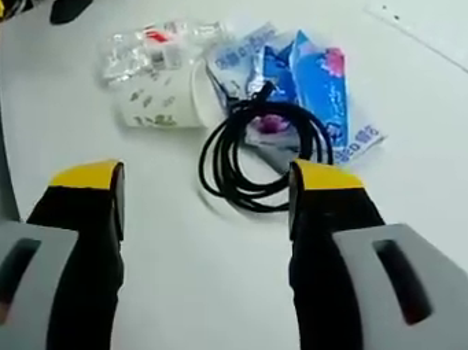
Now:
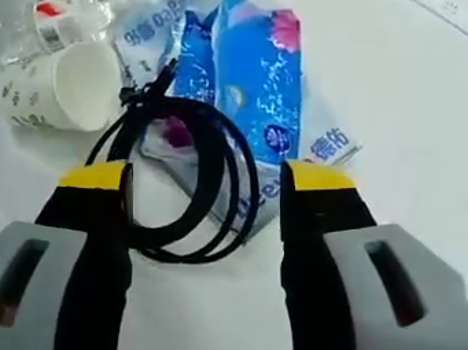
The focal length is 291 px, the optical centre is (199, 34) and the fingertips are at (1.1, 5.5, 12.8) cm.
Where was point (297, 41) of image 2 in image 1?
[342, 70]
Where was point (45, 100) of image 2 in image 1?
[179, 103]
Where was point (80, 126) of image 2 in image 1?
[202, 124]
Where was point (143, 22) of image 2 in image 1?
[231, 53]
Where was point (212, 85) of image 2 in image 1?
[292, 97]
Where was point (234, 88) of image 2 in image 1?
[308, 97]
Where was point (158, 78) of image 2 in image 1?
[261, 90]
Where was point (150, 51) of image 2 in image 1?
[237, 74]
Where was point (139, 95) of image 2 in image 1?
[245, 101]
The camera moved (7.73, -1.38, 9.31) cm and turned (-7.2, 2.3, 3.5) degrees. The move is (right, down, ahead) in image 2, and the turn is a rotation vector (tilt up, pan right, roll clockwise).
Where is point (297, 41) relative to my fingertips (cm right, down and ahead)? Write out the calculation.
In image 1: (342, 70)
Lens distortion: too large to triangulate
Estimated depth ≈ 22.6 cm
Right of the camera ≈ 7.9 cm
Down from the camera ≈ 0.6 cm
From the fingertips = (right, down, depth) - fingertips = (7.9, 0.6, 22.6) - (1.1, 5.5, 12.8) = (6.8, -4.9, 9.8) cm
Between the fingers? no
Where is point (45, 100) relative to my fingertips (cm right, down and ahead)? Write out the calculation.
In image 1: (179, 103)
Lens distortion: too large to triangulate
Estimated depth ≈ 17.0 cm
Right of the camera ≈ -10.2 cm
Down from the camera ≈ 4.4 cm
From the fingertips = (right, down, depth) - fingertips = (-10.2, 4.4, 17.0) - (1.1, 5.5, 12.8) = (-11.3, -1.1, 4.2) cm
Between the fingers? no
